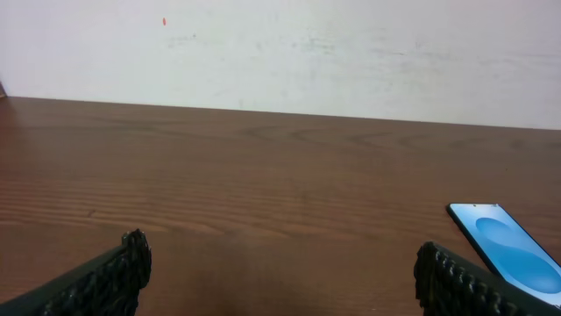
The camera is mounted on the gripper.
The lateral and vertical move bringing the gripper in line with the phone is 249 mm right and 156 mm down.
Measured along the approach axis, the fingertips are short of the phone by 153 mm.
